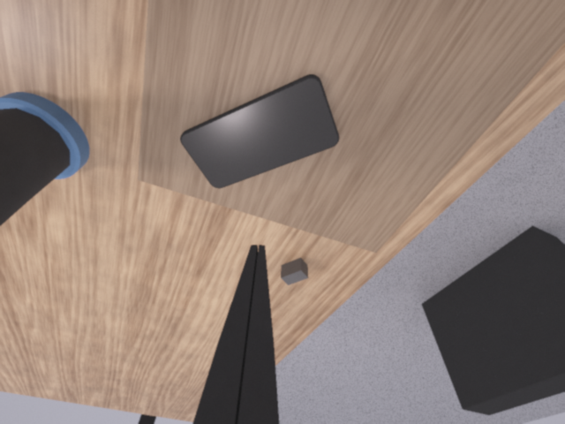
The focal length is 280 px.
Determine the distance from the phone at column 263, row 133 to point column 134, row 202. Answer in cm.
That's roughly 19.8cm.
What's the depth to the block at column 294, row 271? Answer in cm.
The block at column 294, row 271 sits about 40.3cm away.
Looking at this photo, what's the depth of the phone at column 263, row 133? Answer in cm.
About 28.5cm from the camera.
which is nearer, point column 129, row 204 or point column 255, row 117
Closer: point column 255, row 117
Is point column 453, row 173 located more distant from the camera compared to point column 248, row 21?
Yep
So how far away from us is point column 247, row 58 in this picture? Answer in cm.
Its depth is about 24.9cm.
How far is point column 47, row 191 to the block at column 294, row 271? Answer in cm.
My estimate is 33.5cm.
